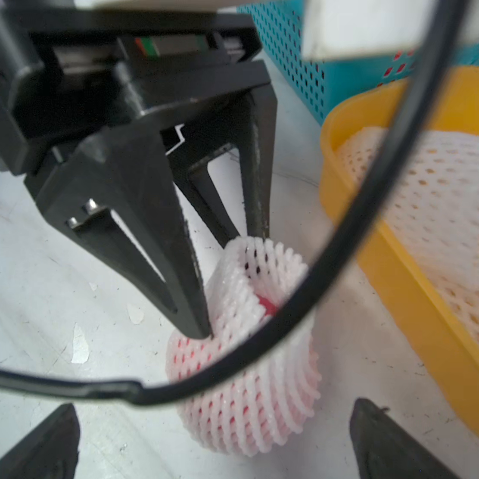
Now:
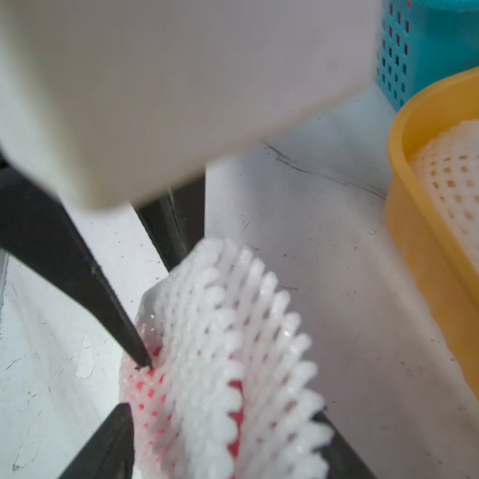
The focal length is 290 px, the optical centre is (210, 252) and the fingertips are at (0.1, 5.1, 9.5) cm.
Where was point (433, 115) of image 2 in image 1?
[347, 122]
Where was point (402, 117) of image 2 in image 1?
[328, 122]
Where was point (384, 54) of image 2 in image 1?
[306, 77]
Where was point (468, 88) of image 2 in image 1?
[366, 104]
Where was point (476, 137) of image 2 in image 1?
[374, 137]
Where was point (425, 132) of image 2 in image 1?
[342, 134]
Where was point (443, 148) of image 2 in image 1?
[355, 145]
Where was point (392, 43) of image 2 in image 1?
[312, 70]
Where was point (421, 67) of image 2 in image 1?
[333, 88]
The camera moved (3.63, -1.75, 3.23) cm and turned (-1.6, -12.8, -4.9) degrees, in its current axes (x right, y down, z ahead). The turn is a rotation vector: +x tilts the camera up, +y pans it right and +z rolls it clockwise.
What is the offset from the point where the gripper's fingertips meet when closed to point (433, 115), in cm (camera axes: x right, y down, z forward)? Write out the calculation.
Match in image 1: (347, 122)
Lens distortion: small, but non-square pixels can throw off triangulation
Depth by eye: about 16.2 cm
Right of the camera: about 12.5 cm
Down from the camera: about -7.1 cm
Offset = (right, down, depth) - fingertips = (12.5, -7.1, 16.2) - (0.1, 5.1, 9.5) = (12.4, -12.2, 6.7) cm
If I closed now, would that point be between the fingertips? no
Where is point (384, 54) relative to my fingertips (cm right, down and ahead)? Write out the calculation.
Match in image 1: (306, 77)
Lens distortion: small, but non-square pixels can throw off triangulation
Depth by eye: about 21.4 cm
Right of the camera: about 12.9 cm
Down from the camera: about -13.6 cm
Offset = (right, down, depth) - fingertips = (12.9, -13.6, 21.4) - (0.1, 5.1, 9.5) = (12.8, -18.7, 11.9) cm
If I closed now, would that point be between the fingertips? no
